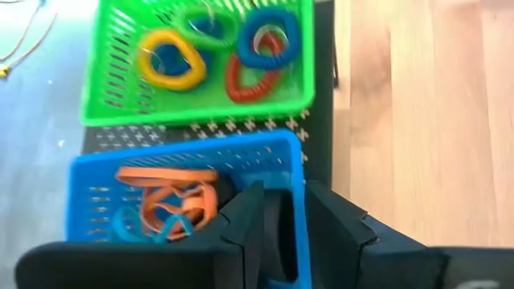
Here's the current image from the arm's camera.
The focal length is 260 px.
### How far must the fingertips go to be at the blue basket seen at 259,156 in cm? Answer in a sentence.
The fingertips are 6.0 cm from the blue basket seen at 259,156.

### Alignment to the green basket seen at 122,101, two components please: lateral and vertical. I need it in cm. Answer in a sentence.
Move the gripper 11.2 cm to the left and 2.2 cm up.

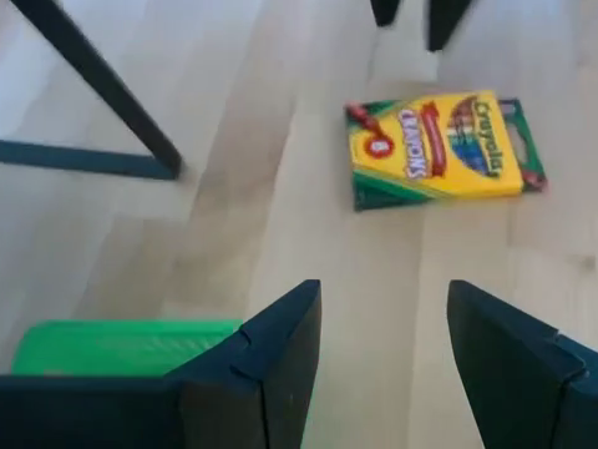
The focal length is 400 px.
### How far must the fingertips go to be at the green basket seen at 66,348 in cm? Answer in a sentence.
The fingertips are 14.6 cm from the green basket.

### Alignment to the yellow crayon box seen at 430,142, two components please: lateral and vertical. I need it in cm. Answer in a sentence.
Move the gripper 4.0 cm to the right and 2.1 cm up.

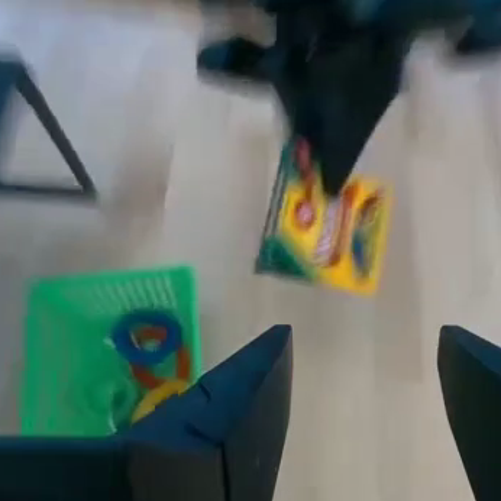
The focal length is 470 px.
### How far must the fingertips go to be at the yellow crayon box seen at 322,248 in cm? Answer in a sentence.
The fingertips are 17.3 cm from the yellow crayon box.

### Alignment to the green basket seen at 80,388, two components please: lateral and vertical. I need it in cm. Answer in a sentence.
Move the gripper 18.5 cm to the left and 14.4 cm down.

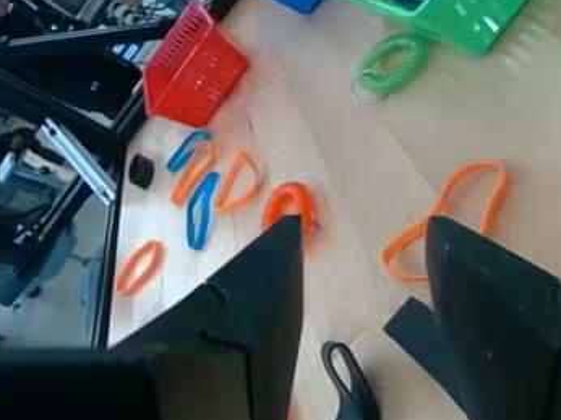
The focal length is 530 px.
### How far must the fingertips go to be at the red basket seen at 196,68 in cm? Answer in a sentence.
The fingertips are 44.2 cm from the red basket.

